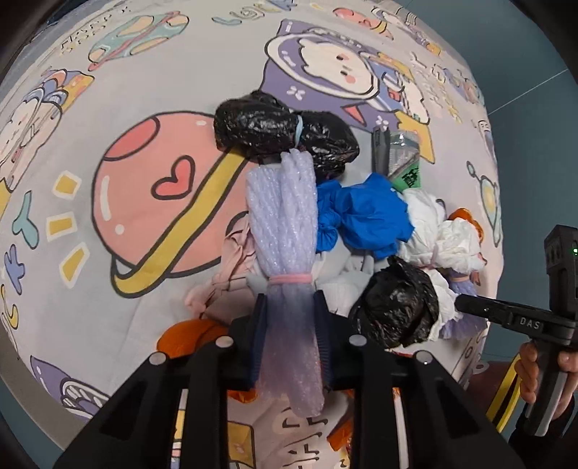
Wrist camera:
The depth gap between the spot at pixel (256, 250) and the farther spot at pixel (198, 230) is 0.9 inches.
The spot at pixel (298, 204) is at a depth of 4.9 inches.
The spot at pixel (282, 376) sits 4.3 inches from the camera.
In this image, the depth of the spot at pixel (318, 389) is roughly 4.1 inches.
A string stretched from the spot at pixel (274, 290) to the spot at pixel (298, 204) would measure 1.9 inches.
The z-distance from the camera to the spot at pixel (274, 290) is 4.7 inches.
The distance between the lens and the spot at pixel (267, 205) is 5.0 inches.
